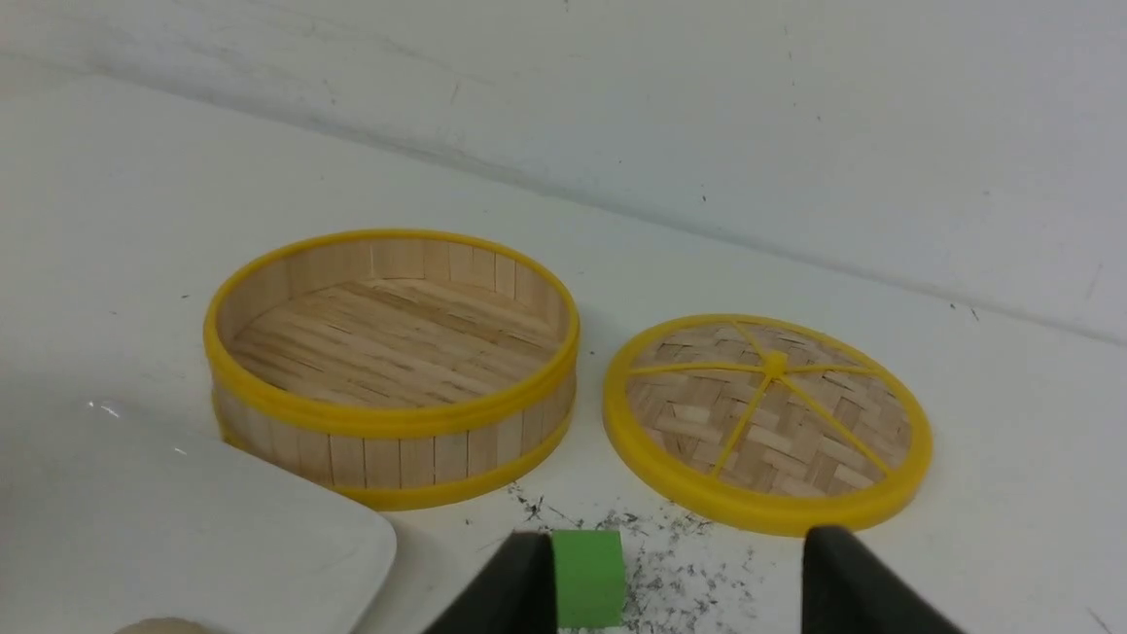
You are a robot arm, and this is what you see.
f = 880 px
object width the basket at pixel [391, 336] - 20.1cm
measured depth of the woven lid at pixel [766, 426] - 55.1cm
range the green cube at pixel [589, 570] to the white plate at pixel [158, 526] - 22.8cm
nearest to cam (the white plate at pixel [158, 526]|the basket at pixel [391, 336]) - the white plate
